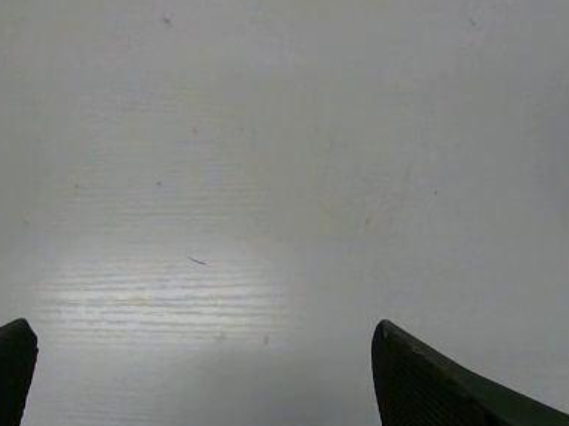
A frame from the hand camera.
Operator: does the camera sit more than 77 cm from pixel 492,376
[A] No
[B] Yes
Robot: [A] No
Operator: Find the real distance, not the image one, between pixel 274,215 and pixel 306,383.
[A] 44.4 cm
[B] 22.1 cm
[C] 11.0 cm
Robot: [C] 11.0 cm
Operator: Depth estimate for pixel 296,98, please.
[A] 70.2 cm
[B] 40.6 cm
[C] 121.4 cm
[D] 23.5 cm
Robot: [B] 40.6 cm
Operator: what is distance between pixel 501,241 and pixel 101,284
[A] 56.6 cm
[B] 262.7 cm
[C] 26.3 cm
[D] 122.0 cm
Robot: [C] 26.3 cm
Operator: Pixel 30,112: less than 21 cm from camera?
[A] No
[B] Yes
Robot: [A] No
